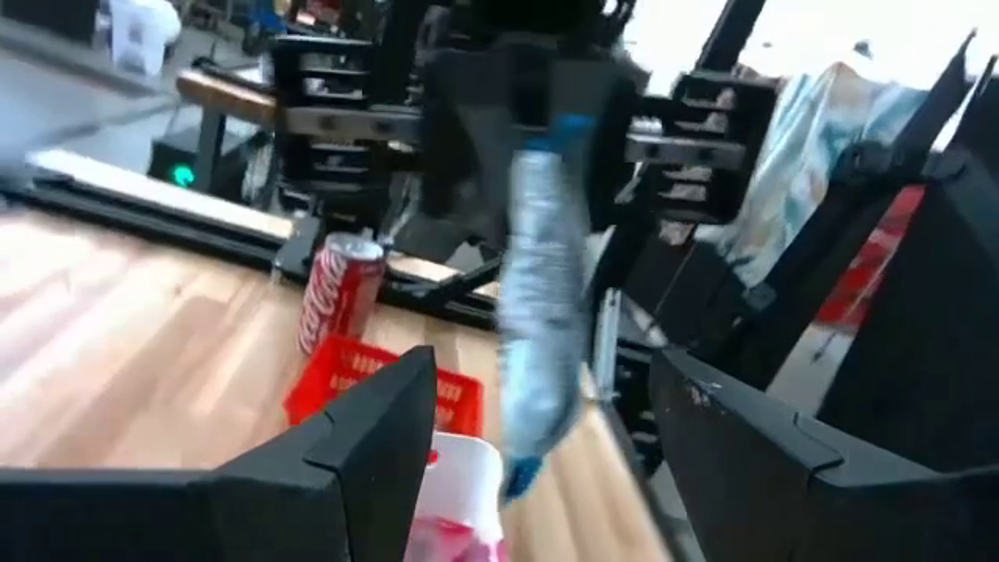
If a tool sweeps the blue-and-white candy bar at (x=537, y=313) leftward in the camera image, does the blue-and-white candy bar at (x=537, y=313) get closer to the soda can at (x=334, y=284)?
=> yes
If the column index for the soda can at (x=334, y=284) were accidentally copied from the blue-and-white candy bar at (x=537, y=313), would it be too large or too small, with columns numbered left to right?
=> too large
